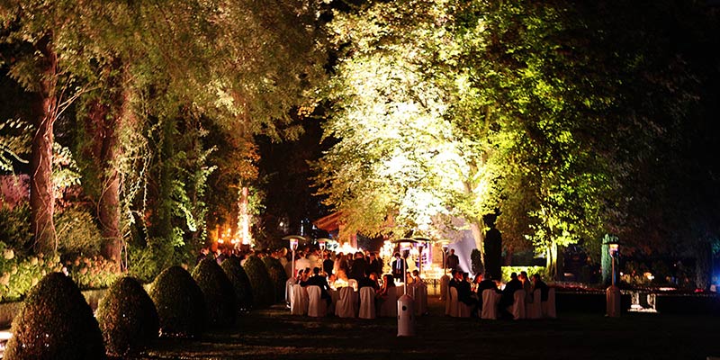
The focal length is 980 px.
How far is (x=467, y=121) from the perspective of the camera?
105ft

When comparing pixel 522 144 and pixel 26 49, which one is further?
pixel 522 144

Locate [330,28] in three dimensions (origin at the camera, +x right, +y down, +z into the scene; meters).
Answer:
(-1.01, -5.22, 33.78)

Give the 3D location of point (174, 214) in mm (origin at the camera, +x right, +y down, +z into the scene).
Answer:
(-6593, 1229, 34812)

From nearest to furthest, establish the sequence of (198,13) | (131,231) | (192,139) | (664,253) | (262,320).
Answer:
(198,13) → (262,320) → (131,231) → (192,139) → (664,253)

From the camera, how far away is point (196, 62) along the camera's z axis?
18953 mm

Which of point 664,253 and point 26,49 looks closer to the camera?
point 26,49

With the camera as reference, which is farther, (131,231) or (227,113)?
(131,231)

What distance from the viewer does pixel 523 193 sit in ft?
108

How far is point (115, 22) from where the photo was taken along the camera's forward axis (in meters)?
17.2

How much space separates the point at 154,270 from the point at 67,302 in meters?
15.5

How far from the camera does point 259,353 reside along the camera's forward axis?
671 inches

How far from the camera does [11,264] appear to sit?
20156 mm

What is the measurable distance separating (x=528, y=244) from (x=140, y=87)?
25692 millimetres

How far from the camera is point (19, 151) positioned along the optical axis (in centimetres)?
2122

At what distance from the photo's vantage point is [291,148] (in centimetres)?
6719

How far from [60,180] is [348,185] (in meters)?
15.2

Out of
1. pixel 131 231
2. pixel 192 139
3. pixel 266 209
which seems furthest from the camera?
pixel 266 209

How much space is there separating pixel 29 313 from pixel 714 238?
3243 centimetres

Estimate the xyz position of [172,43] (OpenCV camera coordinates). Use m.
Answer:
(-3.49, -2.54, 18.25)

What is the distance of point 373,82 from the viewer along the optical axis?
34031 millimetres

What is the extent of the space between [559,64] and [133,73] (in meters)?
14.7

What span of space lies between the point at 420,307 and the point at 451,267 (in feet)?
38.1
